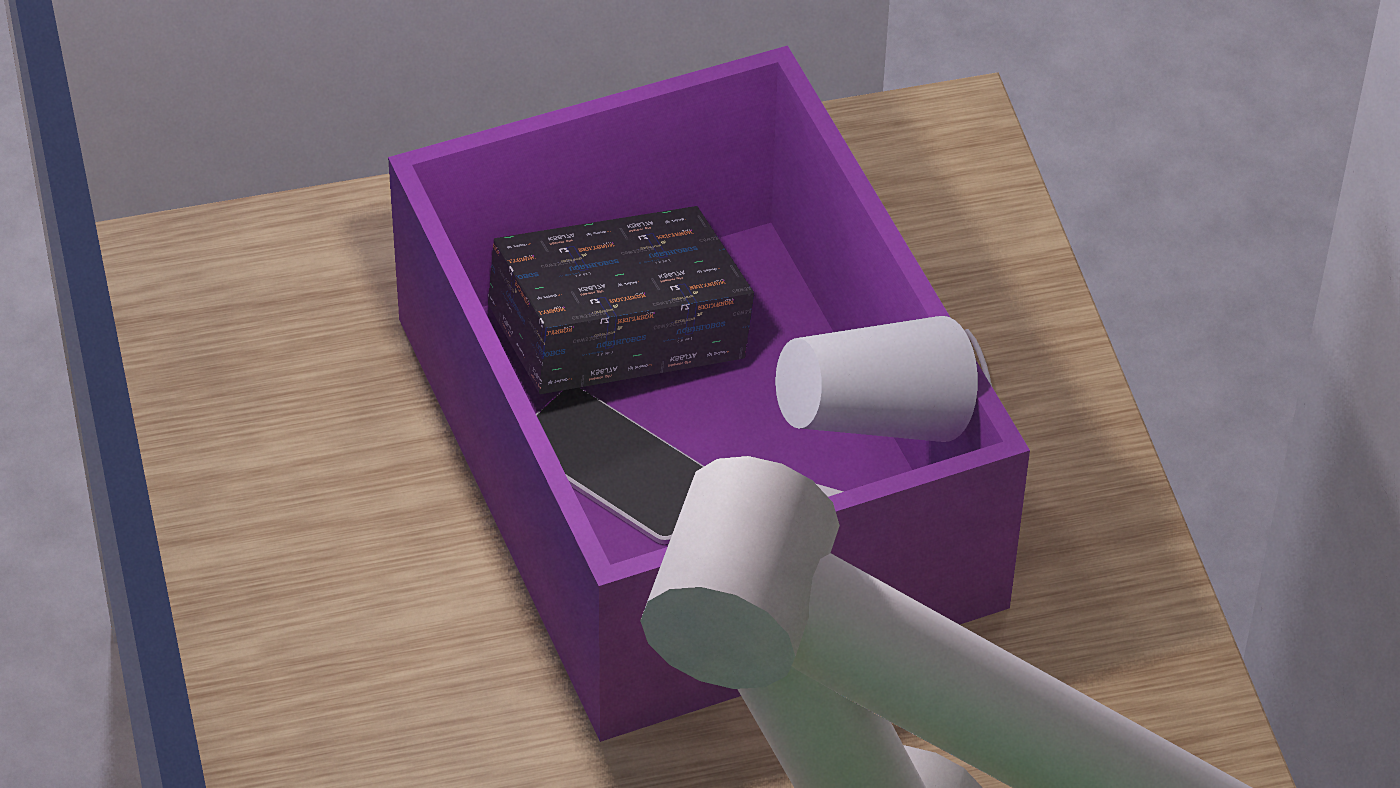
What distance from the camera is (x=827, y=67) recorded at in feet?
10.97

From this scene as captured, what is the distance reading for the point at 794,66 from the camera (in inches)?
106.45

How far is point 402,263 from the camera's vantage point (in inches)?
106.29

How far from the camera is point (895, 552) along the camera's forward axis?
250.6cm

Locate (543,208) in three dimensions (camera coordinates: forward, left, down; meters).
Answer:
(2.723, 0.111, -0.132)

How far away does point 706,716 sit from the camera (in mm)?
2548

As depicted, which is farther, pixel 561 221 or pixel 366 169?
pixel 366 169

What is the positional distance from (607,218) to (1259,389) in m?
1.35

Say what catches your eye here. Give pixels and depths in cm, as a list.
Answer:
- phone (618,462): 267.3 cm

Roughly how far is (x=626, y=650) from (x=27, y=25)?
1.940 feet

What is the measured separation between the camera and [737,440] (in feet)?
8.85

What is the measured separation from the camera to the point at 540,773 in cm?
251.6

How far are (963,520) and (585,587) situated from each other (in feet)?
0.85

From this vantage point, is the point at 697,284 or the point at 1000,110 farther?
the point at 1000,110

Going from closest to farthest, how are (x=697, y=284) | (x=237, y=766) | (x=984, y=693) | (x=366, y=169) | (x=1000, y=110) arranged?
(x=984, y=693) → (x=237, y=766) → (x=697, y=284) → (x=1000, y=110) → (x=366, y=169)

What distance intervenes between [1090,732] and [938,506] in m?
0.29

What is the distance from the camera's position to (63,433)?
12.740 ft

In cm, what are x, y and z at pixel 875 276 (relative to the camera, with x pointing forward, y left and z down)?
(263.7, -12.1, -8.1)
